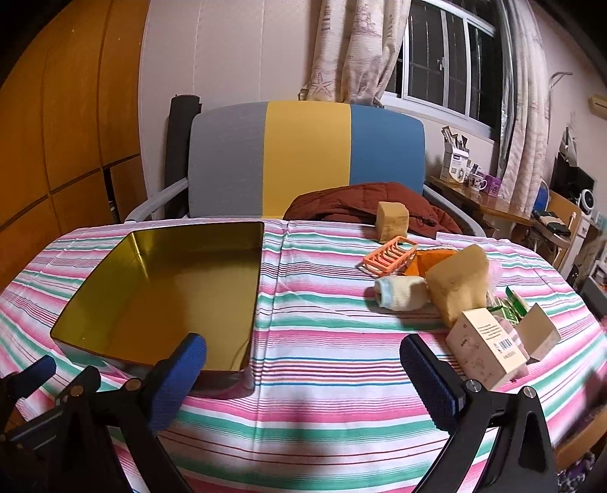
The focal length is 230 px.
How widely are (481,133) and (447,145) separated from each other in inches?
20.44

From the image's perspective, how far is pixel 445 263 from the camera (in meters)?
0.24

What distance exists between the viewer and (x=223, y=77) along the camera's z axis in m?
0.91

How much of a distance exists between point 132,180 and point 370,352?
151.8cm

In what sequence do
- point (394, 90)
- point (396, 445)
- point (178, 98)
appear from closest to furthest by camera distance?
point (396, 445) < point (178, 98) < point (394, 90)

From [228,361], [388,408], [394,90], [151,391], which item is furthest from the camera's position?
[394,90]

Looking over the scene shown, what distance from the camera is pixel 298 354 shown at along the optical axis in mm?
231

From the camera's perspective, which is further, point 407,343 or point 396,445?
point 396,445

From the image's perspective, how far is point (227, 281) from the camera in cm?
32.6

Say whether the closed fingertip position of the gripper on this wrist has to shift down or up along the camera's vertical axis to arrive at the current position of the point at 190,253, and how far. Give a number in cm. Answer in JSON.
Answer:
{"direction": "up", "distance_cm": 5.9}

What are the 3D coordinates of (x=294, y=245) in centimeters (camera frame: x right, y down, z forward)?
(-1.4, -3.7, 41.6)

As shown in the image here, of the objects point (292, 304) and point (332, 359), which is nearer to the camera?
point (332, 359)

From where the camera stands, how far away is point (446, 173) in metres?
1.05

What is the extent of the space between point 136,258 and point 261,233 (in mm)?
251

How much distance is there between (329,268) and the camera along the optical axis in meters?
0.36

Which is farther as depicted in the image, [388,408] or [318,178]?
[318,178]

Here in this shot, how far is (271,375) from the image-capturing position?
21.2 centimetres

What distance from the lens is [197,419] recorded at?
0.16 metres

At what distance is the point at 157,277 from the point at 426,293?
0.41 m

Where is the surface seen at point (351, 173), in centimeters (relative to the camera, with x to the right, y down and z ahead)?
(21.0, -40.2, 93.7)

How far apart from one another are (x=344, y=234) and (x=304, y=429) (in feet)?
1.23

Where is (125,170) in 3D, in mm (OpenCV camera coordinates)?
(-1029, -558, 974)

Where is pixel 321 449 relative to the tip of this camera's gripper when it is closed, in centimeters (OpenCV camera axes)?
(1.4, 11.4, 1.8)

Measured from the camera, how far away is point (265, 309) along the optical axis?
291mm

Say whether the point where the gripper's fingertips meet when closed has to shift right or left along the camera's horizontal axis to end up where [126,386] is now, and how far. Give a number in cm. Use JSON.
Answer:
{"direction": "left", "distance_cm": 6.6}

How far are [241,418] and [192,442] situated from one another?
0.05 metres

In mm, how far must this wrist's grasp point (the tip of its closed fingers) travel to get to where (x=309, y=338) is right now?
128
